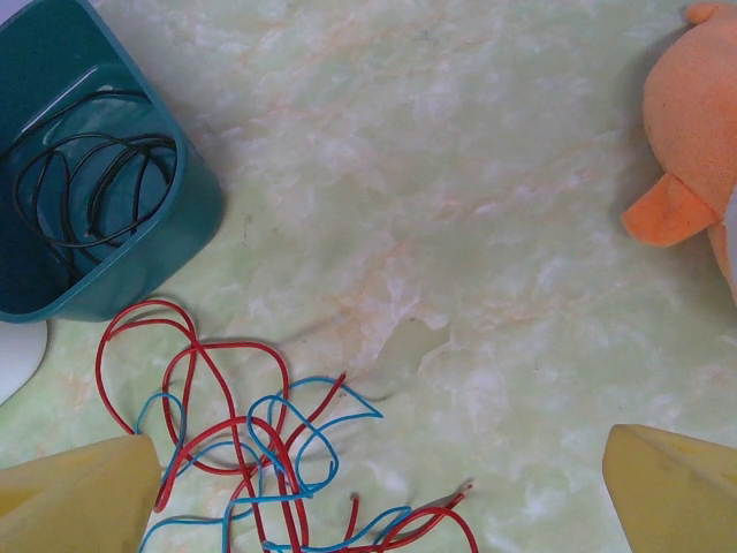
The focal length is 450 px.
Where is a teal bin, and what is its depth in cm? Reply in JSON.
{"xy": [184, 230], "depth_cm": 28.6}
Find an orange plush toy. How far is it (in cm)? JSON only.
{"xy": [691, 138], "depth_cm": 20.9}
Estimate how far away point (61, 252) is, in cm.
34.8
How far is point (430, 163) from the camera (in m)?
0.296
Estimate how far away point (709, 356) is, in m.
0.228
